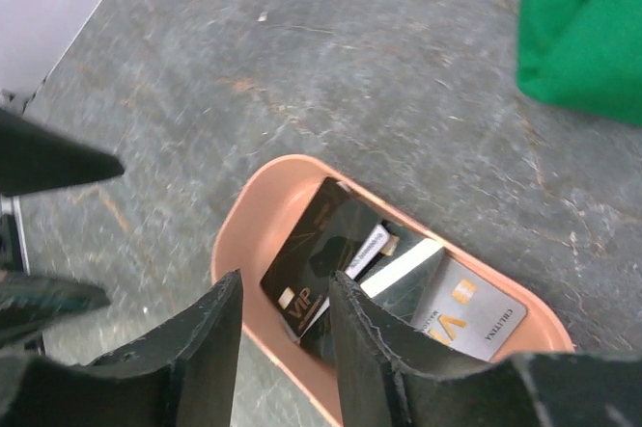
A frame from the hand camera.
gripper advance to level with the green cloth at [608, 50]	7 cm.
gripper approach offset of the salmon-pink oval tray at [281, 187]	10 cm.
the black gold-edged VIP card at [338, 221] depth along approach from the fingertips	8 cm.
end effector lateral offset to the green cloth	12 cm right.
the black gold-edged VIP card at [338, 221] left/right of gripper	Right.
